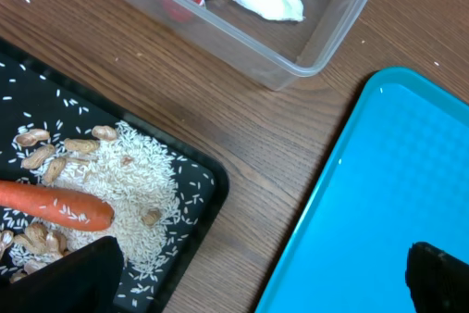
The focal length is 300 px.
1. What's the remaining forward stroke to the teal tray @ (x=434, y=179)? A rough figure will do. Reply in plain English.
The gripper's remaining advance to be level with the teal tray @ (x=434, y=179) is 0.23 m.
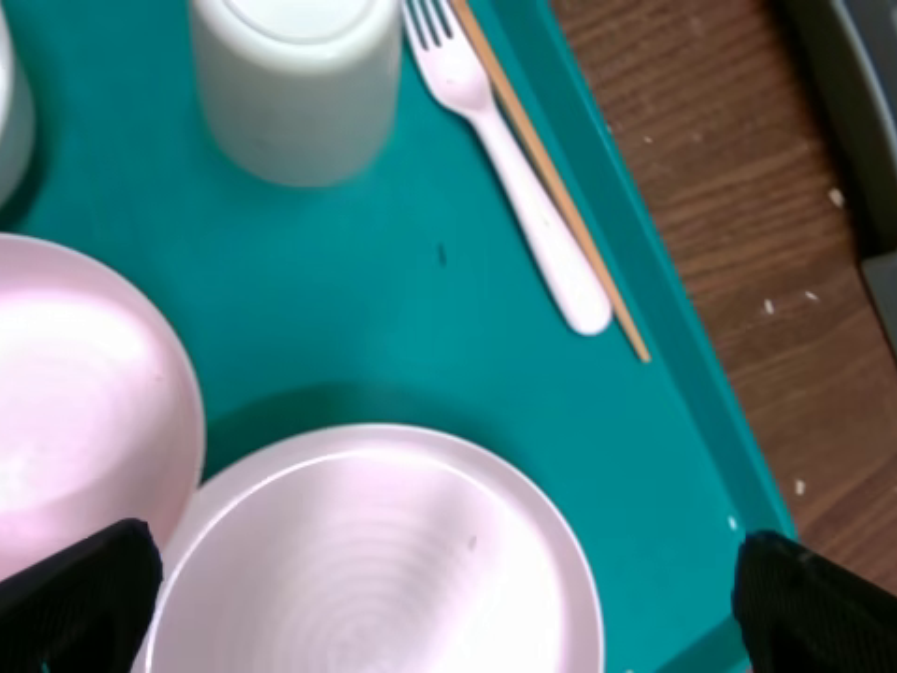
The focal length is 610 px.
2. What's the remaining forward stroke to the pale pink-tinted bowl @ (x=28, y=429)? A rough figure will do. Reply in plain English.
The gripper's remaining advance to be level with the pale pink-tinted bowl @ (x=28, y=429) is 0.11 m.
